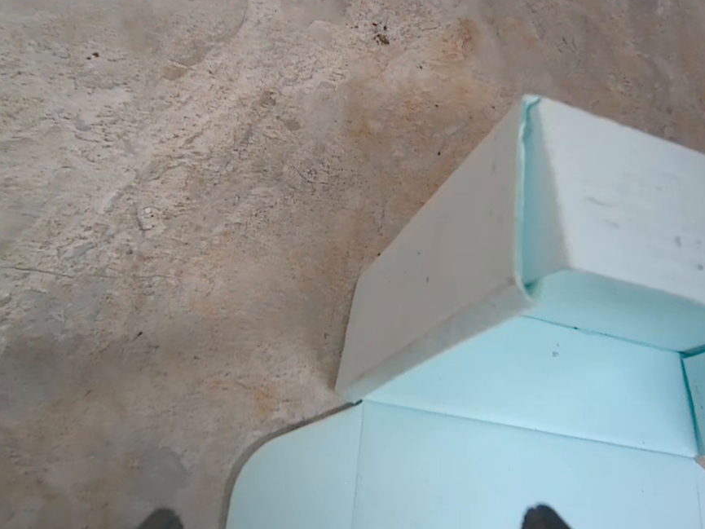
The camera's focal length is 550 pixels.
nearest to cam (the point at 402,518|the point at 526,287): The point at 526,287
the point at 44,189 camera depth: 6.8 inches
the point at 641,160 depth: 4.4 inches
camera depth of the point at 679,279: 4.0 inches
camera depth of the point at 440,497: 7.4 inches
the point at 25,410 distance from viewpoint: 6.2 inches
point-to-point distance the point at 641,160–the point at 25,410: 6.6 inches
